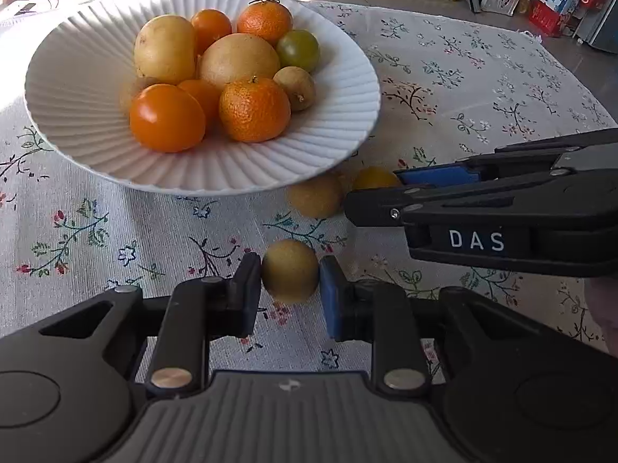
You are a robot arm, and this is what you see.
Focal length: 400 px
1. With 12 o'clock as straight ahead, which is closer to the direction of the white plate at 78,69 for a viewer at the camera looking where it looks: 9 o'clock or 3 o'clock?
9 o'clock
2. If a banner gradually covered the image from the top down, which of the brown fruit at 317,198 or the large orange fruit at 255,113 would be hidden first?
the large orange fruit
